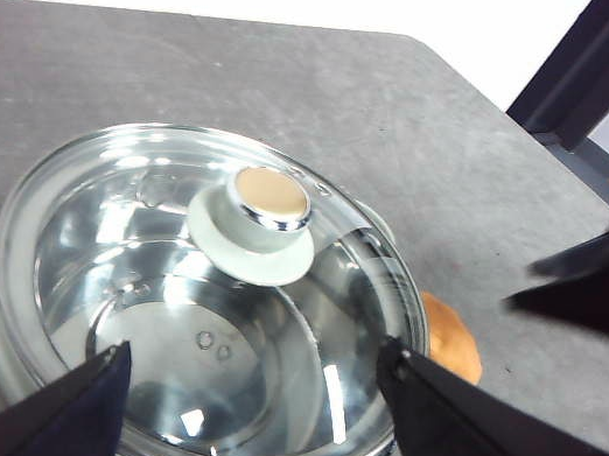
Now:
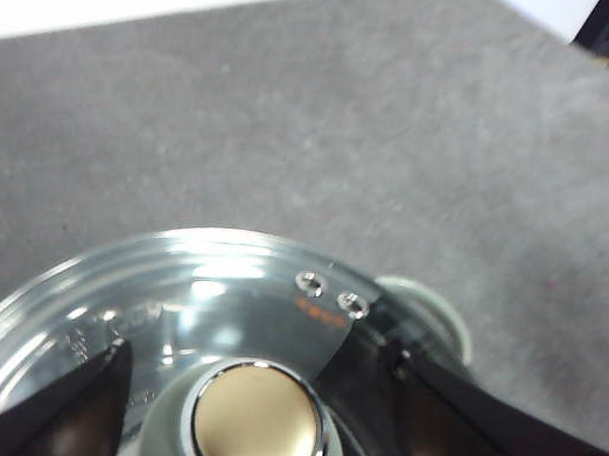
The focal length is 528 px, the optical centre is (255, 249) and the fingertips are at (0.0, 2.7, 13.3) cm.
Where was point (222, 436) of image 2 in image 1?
[252, 192]
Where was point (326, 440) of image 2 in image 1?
[310, 211]
